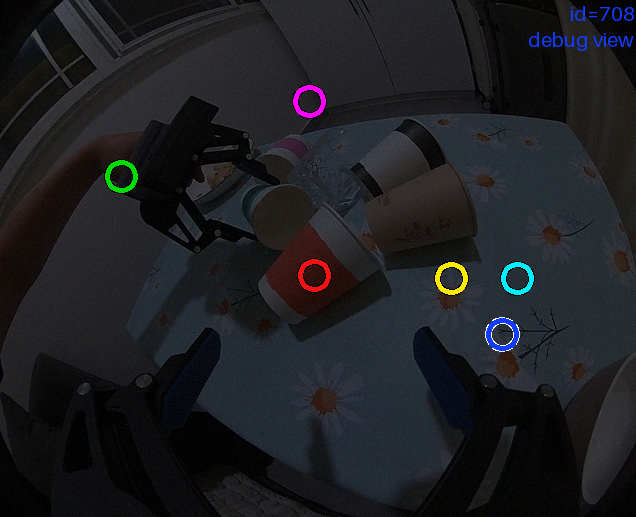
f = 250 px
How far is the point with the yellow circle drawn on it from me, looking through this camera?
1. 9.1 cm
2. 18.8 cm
2
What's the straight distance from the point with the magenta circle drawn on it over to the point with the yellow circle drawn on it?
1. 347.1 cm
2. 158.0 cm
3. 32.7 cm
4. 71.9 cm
2
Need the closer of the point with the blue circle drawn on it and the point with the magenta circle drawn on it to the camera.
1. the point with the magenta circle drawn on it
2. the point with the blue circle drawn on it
2
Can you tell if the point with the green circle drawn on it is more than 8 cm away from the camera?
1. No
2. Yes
2
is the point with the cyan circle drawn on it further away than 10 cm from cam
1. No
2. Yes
2
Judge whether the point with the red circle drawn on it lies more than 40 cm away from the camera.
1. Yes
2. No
2
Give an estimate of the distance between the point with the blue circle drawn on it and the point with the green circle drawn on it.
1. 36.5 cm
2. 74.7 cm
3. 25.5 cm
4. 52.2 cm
1
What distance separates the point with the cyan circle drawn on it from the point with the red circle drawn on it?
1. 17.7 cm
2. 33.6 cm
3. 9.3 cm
1
